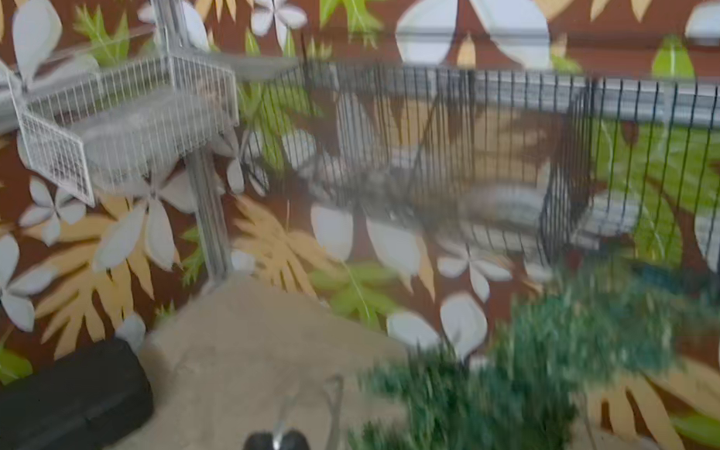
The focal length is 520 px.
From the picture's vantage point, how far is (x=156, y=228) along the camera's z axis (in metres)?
0.878

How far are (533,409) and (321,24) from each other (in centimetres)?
53.0

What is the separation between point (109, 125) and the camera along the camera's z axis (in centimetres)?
61.9

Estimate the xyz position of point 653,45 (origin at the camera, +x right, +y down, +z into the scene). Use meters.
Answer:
(0.249, -0.150, 0.491)

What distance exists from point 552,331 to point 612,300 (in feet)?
0.088

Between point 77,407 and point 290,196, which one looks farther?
point 290,196

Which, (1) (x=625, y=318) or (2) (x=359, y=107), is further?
(2) (x=359, y=107)

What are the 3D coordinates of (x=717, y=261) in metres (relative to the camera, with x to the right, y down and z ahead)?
(0.325, 0.026, 0.561)

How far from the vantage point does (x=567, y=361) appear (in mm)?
239

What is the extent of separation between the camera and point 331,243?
84.0cm

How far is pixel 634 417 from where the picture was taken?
27.12 inches

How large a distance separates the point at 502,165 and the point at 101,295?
2.085 feet

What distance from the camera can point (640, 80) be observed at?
0.487 metres

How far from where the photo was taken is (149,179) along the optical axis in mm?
840

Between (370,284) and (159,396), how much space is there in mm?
348

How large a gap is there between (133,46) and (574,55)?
60.8cm

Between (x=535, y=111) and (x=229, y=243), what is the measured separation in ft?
2.042

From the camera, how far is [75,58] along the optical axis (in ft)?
2.201

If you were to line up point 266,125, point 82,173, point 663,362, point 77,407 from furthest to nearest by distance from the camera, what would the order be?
point 266,125 → point 77,407 → point 82,173 → point 663,362

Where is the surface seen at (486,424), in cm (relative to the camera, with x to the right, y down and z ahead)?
(5.0, 7.6, 24.3)

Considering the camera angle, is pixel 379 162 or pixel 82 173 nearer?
pixel 82 173

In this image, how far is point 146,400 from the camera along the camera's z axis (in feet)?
2.265

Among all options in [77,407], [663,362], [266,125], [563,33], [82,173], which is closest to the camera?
[663,362]
